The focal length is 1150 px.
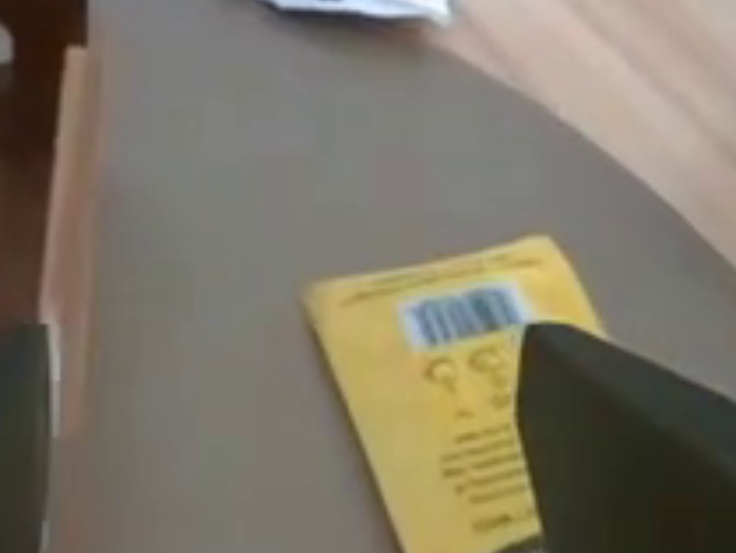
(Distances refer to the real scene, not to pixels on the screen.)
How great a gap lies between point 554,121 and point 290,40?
0.07 metres

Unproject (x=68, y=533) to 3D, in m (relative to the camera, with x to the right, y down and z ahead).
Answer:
(-0.056, 0.048, 0.212)

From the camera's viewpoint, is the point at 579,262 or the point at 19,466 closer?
the point at 19,466

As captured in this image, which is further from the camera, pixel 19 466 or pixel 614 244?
pixel 614 244

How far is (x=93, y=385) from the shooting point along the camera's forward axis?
236mm

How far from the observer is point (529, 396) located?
111 mm

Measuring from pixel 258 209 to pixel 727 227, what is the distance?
121 millimetres

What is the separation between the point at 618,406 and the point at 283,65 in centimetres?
21.8

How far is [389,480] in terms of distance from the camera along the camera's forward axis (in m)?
0.24

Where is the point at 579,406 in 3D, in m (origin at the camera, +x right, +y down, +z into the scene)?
(0.017, 0.010, 0.099)

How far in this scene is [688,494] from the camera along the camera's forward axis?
84 millimetres

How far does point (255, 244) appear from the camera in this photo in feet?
0.87

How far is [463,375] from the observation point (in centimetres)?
25.3

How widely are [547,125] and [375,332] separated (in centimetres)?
8.8

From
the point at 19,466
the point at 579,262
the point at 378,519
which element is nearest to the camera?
the point at 19,466

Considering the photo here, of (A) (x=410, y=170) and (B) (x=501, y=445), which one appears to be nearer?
(B) (x=501, y=445)

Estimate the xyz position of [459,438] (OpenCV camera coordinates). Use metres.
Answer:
(0.018, 0.033, 0.246)

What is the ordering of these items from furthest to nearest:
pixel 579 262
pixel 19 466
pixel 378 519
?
pixel 579 262
pixel 378 519
pixel 19 466

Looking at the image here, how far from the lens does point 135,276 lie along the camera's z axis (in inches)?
9.93

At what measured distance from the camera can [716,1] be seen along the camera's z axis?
0.35m

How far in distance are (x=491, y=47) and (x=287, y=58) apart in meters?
0.06

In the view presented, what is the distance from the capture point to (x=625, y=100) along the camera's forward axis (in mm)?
322
